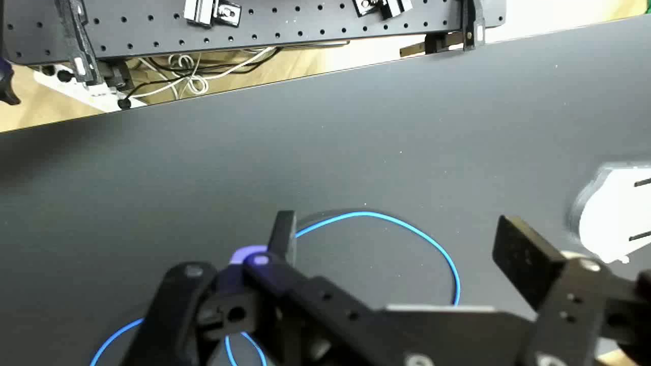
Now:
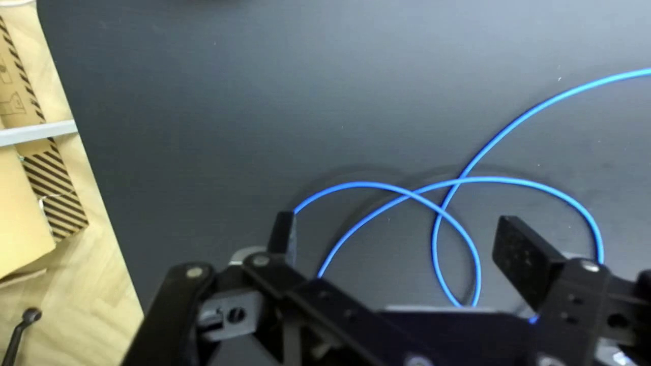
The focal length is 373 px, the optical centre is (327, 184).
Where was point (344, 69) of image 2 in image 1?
[130, 233]
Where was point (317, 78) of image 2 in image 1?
[106, 242]
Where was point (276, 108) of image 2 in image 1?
[72, 268]
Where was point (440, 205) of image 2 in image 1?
hidden
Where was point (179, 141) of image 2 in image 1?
out of view
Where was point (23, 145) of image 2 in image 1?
out of view
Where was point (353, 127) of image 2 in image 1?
[144, 274]
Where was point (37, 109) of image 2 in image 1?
out of view
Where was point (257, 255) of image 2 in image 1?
on the gripper
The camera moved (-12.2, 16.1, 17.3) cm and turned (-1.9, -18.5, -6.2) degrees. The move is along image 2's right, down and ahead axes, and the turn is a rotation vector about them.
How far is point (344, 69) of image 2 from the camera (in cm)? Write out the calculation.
Match in image 1: (130, 233)
Lens distortion: small
Without the rotation = (130, 233) rotated by (1.9, 18.5, 6.2) degrees = (263, 203)
Shift in y = 203 - 69 = 134 px
Pixels from centre = 203 - 184 = 19 px
Depth = (focal length * move down - pixels from centre * move ahead) / shift = (373 * 16.1 - 19 * 17.3) / 134 = (6005.3 - 328.7) / 134 = 5676.6 / 134 = 42.4 cm
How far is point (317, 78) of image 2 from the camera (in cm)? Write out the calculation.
Match in image 1: (106, 242)
Lens distortion: small
Without the rotation = (106, 242) rotated by (1.9, 18.5, 6.2) degrees = (243, 208)
Shift in y = 208 - 78 = 130 px
Pixels from centre = 208 - 184 = 24 px
Depth = (focal length * move down - pixels from centre * move ahead) / shift = (373 * 16.1 - 24 * 17.3) / 130 = (6005.3 - 415.2) / 130 = 5590.1 / 130 = 43.0 cm
